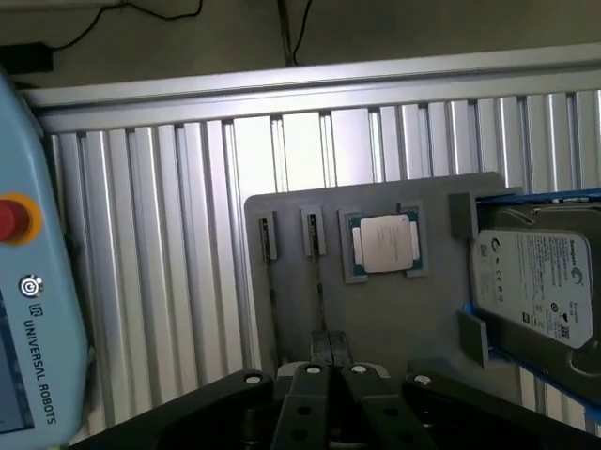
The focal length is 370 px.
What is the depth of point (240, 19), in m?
1.17
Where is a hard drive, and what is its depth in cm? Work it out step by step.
Pixel: (537, 247)
Endpoints: (535, 197), (535, 372)
Size in pixels = 372 - 197 = 175 px
True size: about 10.5 cm
Depth = focal length * true size / size in pixels = 370 * 10.5 / 175 = 22.2 cm
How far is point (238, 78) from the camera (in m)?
0.30
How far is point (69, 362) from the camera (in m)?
0.27
